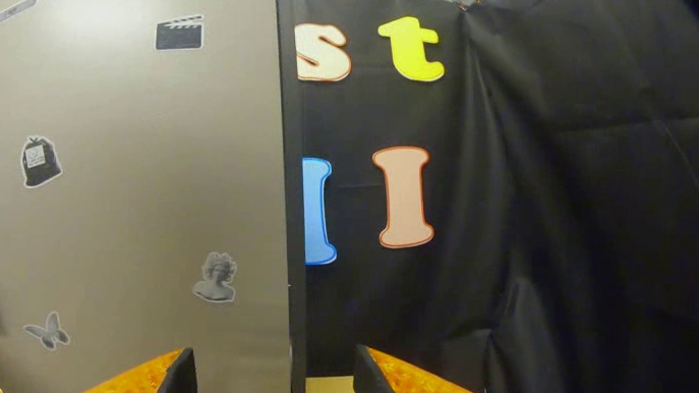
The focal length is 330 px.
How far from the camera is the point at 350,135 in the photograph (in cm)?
84.2

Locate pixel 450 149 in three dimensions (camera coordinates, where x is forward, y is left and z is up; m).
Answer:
(0.908, -0.299, 0.156)

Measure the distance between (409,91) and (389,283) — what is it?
61.8 cm

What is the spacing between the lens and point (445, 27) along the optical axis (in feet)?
3.045

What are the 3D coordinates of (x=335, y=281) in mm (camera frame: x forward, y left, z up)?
(841, 32, -257)

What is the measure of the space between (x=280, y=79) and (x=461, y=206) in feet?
2.438

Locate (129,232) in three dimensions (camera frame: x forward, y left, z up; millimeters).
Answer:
(241, 197, -35)

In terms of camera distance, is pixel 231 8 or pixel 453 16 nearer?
pixel 231 8

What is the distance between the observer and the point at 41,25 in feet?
0.632

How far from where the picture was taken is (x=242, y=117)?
0.277m

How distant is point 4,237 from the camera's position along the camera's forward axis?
18.7cm

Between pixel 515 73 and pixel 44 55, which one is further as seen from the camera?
pixel 515 73

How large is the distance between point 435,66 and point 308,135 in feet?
1.592

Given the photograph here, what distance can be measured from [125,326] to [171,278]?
82 millimetres

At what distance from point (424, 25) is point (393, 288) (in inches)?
36.69

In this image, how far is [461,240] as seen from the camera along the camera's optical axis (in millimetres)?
902

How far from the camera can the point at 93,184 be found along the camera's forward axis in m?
0.228

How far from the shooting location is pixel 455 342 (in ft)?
2.883

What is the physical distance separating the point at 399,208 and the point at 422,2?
0.809m

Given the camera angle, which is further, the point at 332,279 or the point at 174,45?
the point at 332,279

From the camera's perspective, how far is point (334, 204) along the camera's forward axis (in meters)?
0.830
